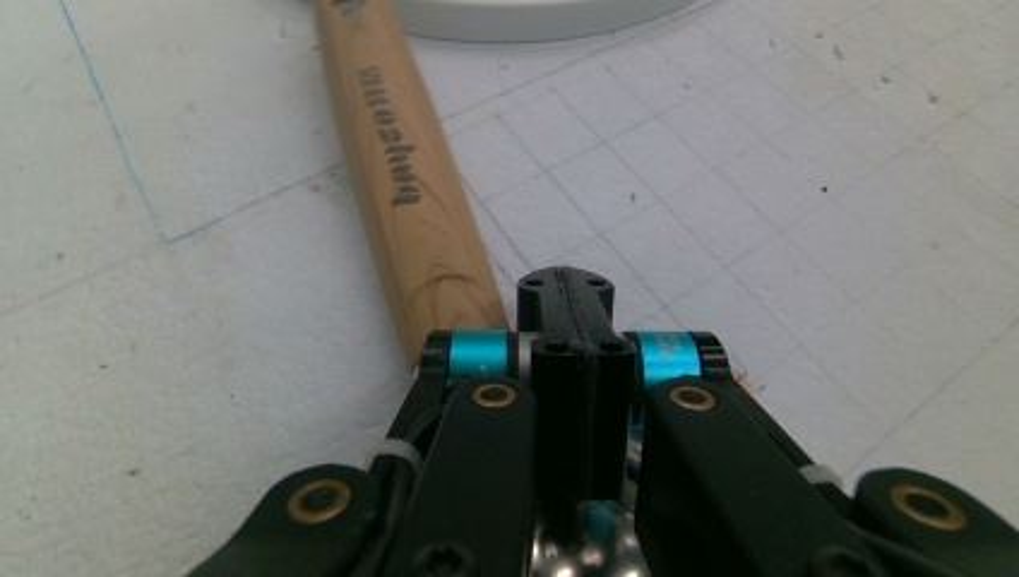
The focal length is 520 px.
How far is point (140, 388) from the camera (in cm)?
10.4
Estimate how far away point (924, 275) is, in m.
0.122
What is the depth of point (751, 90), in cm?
15.3
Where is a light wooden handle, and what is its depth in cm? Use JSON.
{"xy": [436, 277], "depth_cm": 9.3}
